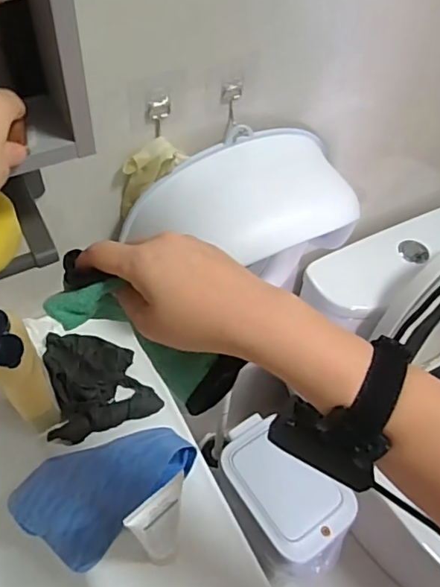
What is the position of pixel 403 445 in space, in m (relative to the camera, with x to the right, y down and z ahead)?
(0.102, 0.084, 0.306)

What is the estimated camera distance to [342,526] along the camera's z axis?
3.631ft

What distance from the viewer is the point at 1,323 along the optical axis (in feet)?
1.720

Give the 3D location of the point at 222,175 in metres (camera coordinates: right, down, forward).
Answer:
(0.002, -0.143, 0.629)

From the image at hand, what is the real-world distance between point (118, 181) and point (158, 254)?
31.8 cm

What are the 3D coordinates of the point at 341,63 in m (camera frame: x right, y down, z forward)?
(0.151, -0.288, 0.650)

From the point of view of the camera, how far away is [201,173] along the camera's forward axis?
619mm

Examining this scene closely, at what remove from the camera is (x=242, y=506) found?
3.636ft

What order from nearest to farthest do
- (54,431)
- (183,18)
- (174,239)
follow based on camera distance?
(174,239) → (183,18) → (54,431)

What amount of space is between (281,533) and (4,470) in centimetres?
61.0

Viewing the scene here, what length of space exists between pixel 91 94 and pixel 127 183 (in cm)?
12.0

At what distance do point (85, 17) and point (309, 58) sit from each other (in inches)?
10.78

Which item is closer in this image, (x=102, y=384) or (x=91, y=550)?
(x=91, y=550)

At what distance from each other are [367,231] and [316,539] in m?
0.632

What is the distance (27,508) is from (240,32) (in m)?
0.579

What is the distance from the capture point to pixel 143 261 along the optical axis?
332mm

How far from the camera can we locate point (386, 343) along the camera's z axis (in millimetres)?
329

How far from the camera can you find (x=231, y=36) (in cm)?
55.1

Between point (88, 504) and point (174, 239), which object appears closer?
point (174, 239)

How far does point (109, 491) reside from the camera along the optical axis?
0.589 meters

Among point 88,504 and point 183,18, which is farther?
point 88,504

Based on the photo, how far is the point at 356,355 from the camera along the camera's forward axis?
0.319 m

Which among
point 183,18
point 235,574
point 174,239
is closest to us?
point 174,239
